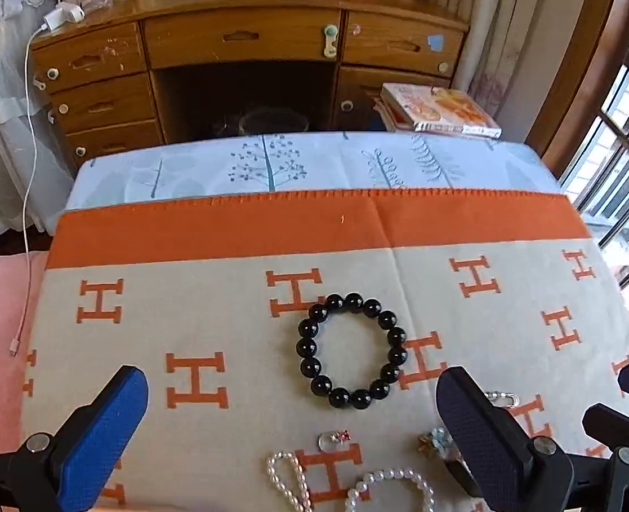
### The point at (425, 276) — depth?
~30.8 centimeters

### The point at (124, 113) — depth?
~84.0 centimeters

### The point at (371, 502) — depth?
~19.5 centimeters

